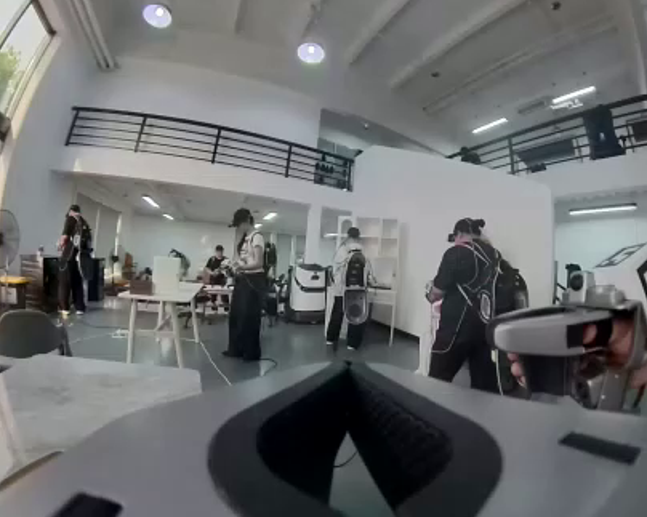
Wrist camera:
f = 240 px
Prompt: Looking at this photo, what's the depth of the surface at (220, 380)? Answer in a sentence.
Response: The surface at (220, 380) appears at a camera distance of 6.5 feet.

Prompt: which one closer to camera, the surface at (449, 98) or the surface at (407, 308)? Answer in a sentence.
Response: In the depth comparison of the surface at (449, 98) and the surface at (407, 308), the closer one is the surface at (407, 308).

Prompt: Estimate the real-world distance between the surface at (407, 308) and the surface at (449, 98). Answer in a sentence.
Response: Between the surface at (407, 308) and the surface at (449, 98), the distance is 18.0 feet.

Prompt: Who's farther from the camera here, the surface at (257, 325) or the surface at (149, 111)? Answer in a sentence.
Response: Ranking the surface at (257, 325) and the surface at (149, 111) by depth, the farther comes out as the surface at (149, 111).

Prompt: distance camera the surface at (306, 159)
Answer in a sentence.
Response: The picture puts the surface at (306, 159) at a depth of 16.6 feet.

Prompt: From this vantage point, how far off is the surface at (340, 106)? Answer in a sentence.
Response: The z-distance from the camera to the surface at (340, 106) is 17.2 feet.

